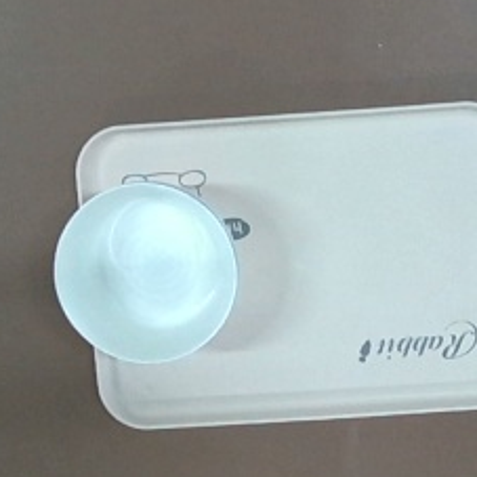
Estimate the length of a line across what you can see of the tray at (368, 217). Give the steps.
True size ≈ 22.0 cm
Opposite edges: (292, 116), (313, 418)
Size in pixels = √((313 − 292)² + (418 − 116)²) = 303 px
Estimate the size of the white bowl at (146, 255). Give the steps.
True size ≈ 11.8 cm
Opposite edges: (55, 273), (236, 273)
Size in pixels = 236 − 55 = 181 px
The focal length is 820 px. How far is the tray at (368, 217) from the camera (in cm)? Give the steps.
Distance = focal length × true size / size in pixels = 820 × 22.0 / 303 = 59.5 cm
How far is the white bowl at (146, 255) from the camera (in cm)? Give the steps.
Distance = focal length × true size / size in pixels = 820 × 11.8 / 181 = 53.5 cm
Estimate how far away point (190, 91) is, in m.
0.57
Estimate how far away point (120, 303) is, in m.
0.57
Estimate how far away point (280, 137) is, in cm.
57.2
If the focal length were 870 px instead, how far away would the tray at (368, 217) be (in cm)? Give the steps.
Distance = focal length × true size / size in pixels = 870 × 22.0 / 303 = 63.2 cm
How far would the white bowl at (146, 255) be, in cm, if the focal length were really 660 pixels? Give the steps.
Distance = focal length × true size / size in pixels = 660 × 11.8 / 181 = 43.0 cm
